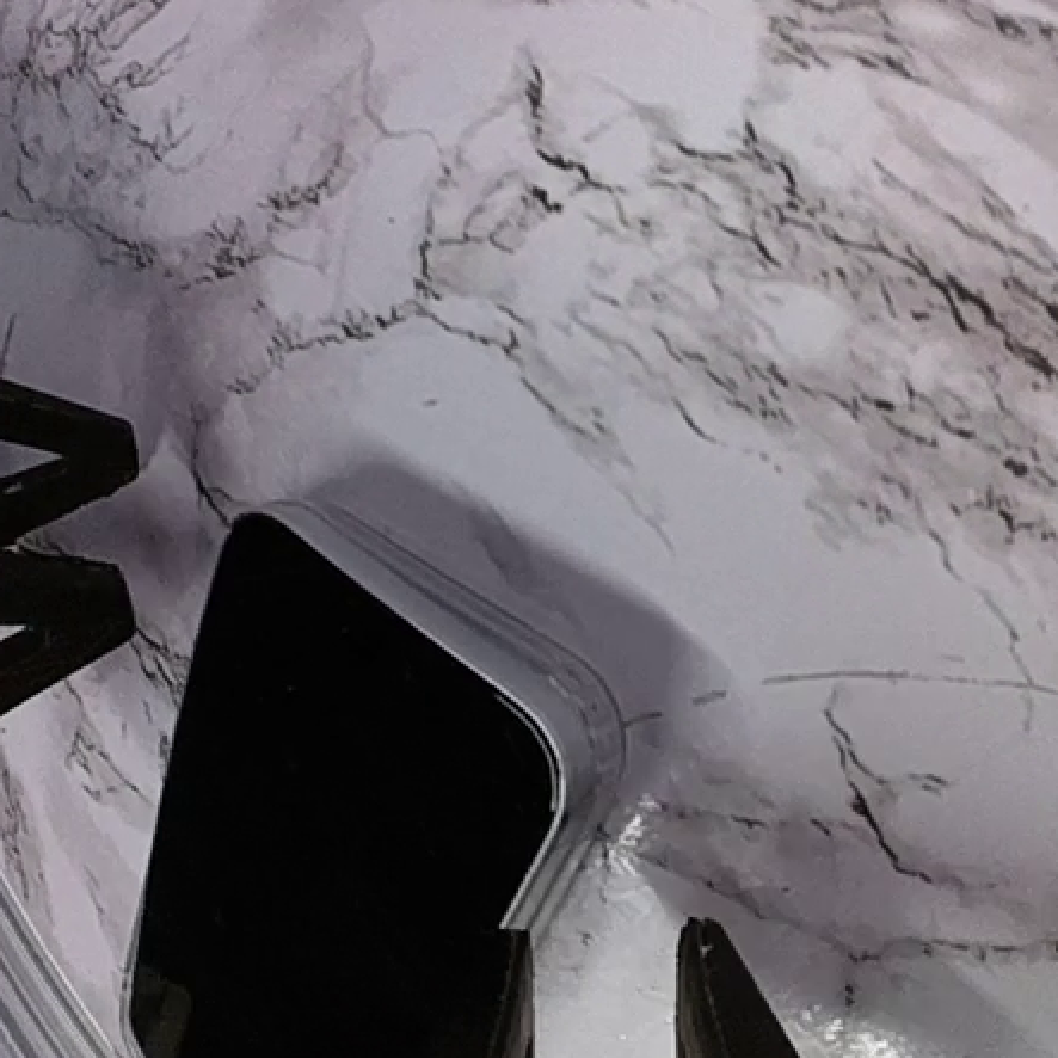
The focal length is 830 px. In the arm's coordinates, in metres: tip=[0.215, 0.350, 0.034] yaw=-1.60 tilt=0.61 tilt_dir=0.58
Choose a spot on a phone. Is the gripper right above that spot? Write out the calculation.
Phone: at (390, 779)
Going straight down, the gripper lands at: (660, 902)
Gap right in the image: about -0.033 m
Gap up in the image: about 0.021 m
Image right, in the arm's axes = (cos(yaw), sin(yaw)) = (cos(-1.60), sin(-1.60)) = (-0.029, -1.000)
Image up, in the arm's axes = (-sin(yaw), cos(yaw)) = (1.000, -0.029)
Move = gap right * image right + gap up * image up = -0.033 * (-0.029, -1.000) + 0.021 * (1.000, -0.029) = (0.022, 0.032) m
New position = tip + move = (0.215, 0.350) + (0.022, 0.032) = (0.237, 0.382) m
Distance to move = sqrt(0.022^2 + 0.032^2) = 0.039 m
Lined up (within 0.02 m)? 0.039 >= 0.02, so no
